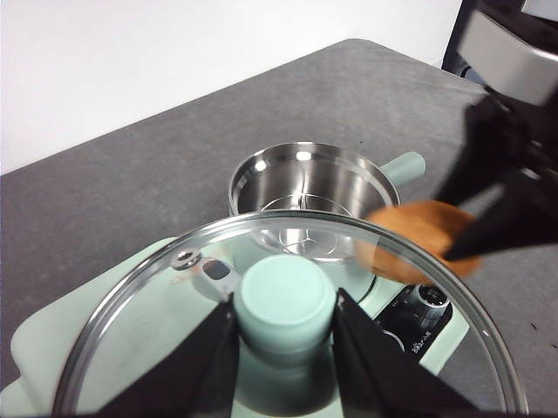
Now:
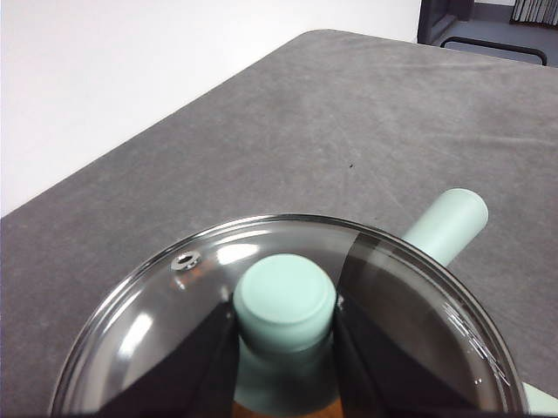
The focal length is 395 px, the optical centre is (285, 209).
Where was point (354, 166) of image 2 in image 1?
[363, 143]
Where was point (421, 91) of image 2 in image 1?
[424, 102]
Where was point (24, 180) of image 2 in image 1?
[140, 106]
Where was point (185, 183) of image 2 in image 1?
[246, 130]
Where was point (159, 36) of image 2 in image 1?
[245, 24]
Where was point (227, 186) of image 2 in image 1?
[274, 138]
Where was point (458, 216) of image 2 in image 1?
[408, 163]
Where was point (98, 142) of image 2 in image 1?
[188, 91]
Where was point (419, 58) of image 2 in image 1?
[430, 78]
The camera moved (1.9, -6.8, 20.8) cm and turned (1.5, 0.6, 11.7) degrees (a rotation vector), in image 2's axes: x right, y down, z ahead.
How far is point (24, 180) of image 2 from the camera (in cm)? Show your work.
Same point in image 1: (140, 106)
Lens distortion: small
With the camera's turn undone = (140, 106) rotated by (-1.5, -0.6, -11.7) degrees = (119, 148)
Disparity in x = 119 − 24 = 95 px
Pixels from centre = 119 − 285 = -166 px
Depth = (focal length × move right − pixels from centre × move ahead) / disparity = (395 × 1.9 − (-166) × 20.8) / 95 = (750.5 − (-3452.8)) / 95 = 4203.3 / 95 = 44.2 cm
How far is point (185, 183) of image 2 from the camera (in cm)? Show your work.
Same point in image 1: (246, 130)
Lens distortion: small
With the camera's turn undone = (246, 130) rotated by (-1.5, -0.6, -11.7) degrees = (228, 150)
Disparity in x = 228 − 185 = 43 px
Pixels from centre = 228 − 285 = -57 px
Depth = (focal length × move right − pixels from centre × move ahead) / disparity = (395 × 1.9 − (-57) × 20.8) / 43 = (750.5 − (-1185.6)) / 43 = 1936.1 / 43 = 45.0 cm
